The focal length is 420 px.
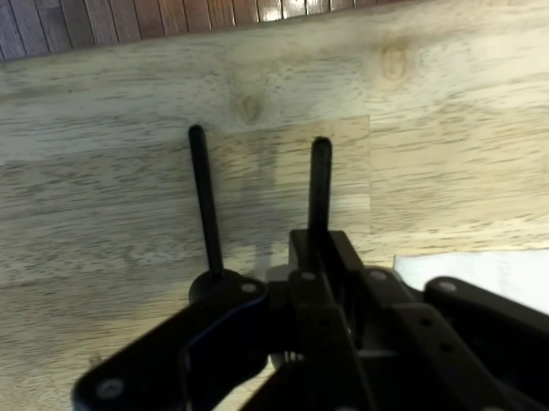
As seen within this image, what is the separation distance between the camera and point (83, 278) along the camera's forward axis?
22.0 cm

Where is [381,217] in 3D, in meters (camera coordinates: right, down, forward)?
(0.056, 0.006, 0.224)

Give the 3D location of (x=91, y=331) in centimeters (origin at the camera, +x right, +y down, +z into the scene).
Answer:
(-10.4, 7.2, 23.2)

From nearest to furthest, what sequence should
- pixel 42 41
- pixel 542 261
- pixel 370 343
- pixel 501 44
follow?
pixel 370 343, pixel 42 41, pixel 501 44, pixel 542 261

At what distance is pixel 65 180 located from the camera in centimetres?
19.9

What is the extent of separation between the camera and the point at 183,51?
18.5 cm

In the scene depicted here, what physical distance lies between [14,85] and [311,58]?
13.5 cm

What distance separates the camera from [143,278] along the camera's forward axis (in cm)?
22.3

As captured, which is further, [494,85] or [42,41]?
[494,85]

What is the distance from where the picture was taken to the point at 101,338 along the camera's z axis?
23.4 centimetres

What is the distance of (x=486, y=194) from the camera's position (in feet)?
0.738

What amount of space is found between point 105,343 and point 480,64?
243 mm

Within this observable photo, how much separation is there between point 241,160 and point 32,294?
137 millimetres

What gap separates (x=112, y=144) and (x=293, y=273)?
4.58 inches

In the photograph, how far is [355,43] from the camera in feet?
0.628

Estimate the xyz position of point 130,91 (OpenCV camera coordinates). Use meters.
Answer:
(-0.066, -0.053, 0.188)

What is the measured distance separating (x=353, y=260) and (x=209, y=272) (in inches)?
4.02

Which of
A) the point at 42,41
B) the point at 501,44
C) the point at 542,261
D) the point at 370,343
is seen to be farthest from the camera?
the point at 542,261

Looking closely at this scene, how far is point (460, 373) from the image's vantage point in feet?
0.269

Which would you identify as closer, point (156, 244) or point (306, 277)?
point (306, 277)

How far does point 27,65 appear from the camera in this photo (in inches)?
7.07

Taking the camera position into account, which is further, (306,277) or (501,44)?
(501,44)

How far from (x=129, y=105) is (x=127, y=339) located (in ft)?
0.440
